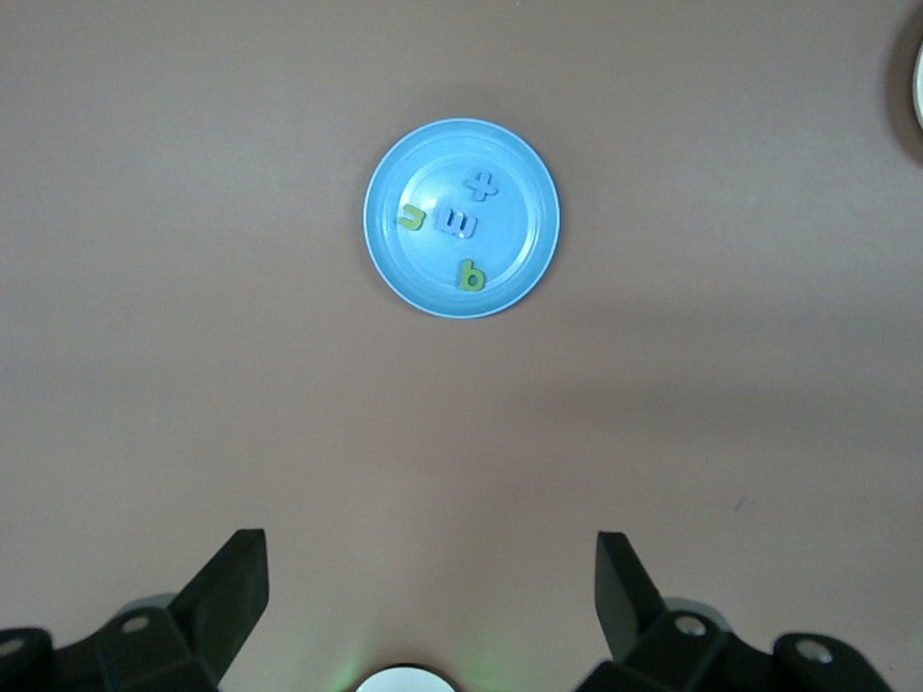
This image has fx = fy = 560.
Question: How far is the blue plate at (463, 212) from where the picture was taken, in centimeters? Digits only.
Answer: 58.6

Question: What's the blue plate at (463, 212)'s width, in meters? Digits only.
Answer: 0.198

